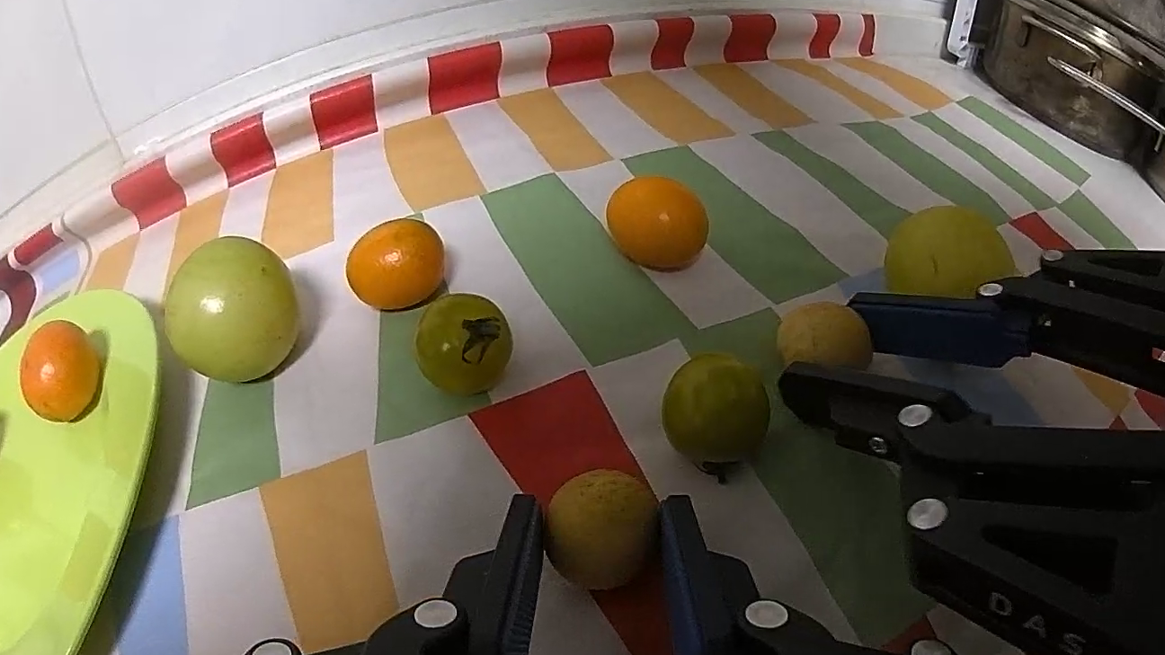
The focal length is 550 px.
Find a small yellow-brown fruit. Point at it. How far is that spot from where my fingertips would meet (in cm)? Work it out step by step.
Where the fingertips would meet: pixel (598, 514), depth ≈ 13.1 cm
Small yellow-brown fruit: pixel (604, 529), depth ≈ 11.1 cm
Forward = object depth − fingertip depth = 11.1 − 13.1 = -2.0 cm
Right of the fingertips ≈ 0.1 cm
Down from the fingertips ≈ -0.2 cm
Distance = √(forward² + right² + down²) = √((-2.0)² + 0.1² + (-0.2)²) = 2.0 cm
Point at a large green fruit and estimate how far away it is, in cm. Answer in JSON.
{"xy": [231, 309], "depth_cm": 14.3}
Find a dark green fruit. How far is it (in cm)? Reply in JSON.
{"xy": [463, 342], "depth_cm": 14.7}
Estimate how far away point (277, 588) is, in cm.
12.1
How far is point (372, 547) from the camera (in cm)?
13.1
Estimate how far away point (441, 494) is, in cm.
14.1
